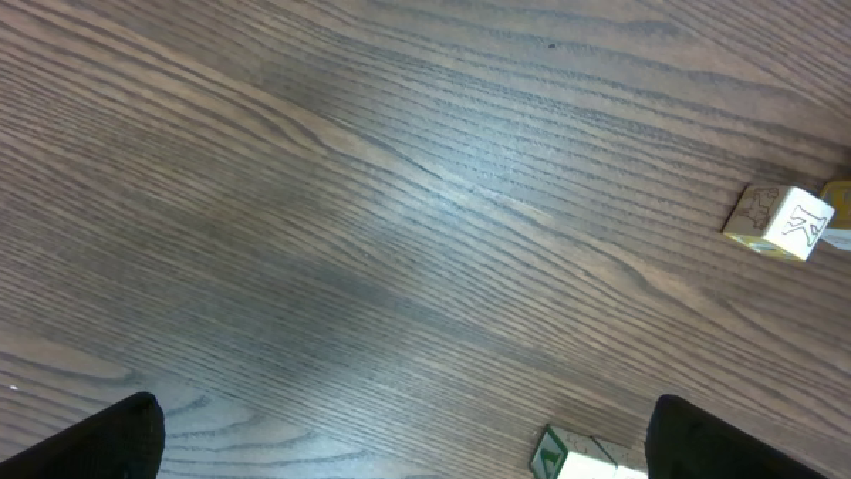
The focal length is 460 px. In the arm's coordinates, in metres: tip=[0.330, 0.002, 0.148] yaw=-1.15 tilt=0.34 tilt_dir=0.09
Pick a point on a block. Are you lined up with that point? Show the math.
Block: pixel (780, 219)
Spot straight below the gripper: (363, 279)
Error right in the image ~ 0.213 m
Error up in the image ~ 0.036 m
Image right, in the arm's axes = (cos(yaw), sin(yaw)) = (cos(-1.15), sin(-1.15)) = (0.408, -0.913)
Image up, in the arm's axes = (-sin(yaw), cos(yaw)) = (0.913, 0.408)
Move = error right * image right + error up * image up = 0.213 * (0.408, -0.913) + 0.036 * (0.913, 0.408) = (0.120, -0.180) m
Goal = tip + move = (0.330, 0.002) + (0.120, -0.180) = (0.450, -0.178) m
Distance to move = sqrt(0.120**2 + (-0.180)**2) = 0.216 m
Lined up (within 0.02 m)? 0.216 >= 0.02, so no
